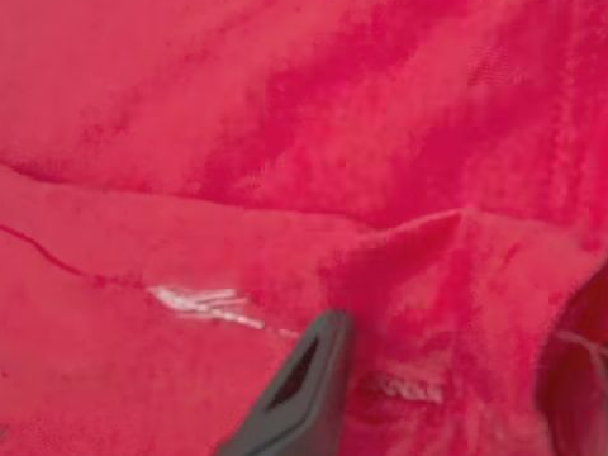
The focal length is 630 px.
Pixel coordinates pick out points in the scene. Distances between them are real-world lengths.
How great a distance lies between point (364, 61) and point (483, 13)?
0.03 metres

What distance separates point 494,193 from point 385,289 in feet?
0.09

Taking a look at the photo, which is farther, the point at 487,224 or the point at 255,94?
the point at 255,94

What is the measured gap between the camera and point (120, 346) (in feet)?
0.43

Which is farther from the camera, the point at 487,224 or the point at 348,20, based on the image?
the point at 348,20

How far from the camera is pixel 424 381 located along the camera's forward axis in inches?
4.05

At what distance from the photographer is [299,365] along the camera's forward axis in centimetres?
9.4

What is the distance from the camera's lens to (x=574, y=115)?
0.352 ft

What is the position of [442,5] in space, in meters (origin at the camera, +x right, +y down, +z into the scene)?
(0.027, -0.044, 0.124)

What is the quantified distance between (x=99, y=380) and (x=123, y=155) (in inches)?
1.90

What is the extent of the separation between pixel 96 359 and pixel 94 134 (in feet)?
0.17

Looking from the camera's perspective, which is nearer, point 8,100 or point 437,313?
point 437,313

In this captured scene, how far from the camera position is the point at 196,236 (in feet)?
0.42

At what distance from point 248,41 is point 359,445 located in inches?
3.41

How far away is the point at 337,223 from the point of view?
11.7 cm

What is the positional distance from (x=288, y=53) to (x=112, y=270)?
5.6 cm

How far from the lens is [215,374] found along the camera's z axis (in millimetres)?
122

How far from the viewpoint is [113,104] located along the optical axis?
0.16 m

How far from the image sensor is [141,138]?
0.15 meters

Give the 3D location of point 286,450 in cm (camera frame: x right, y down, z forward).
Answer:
(-0.2, 2.8, 7.9)

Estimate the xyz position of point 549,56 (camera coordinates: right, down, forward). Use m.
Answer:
(0.044, -0.032, 0.110)

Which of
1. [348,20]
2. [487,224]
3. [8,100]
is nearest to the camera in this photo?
[487,224]

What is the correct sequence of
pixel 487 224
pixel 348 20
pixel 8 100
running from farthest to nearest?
1. pixel 8 100
2. pixel 348 20
3. pixel 487 224
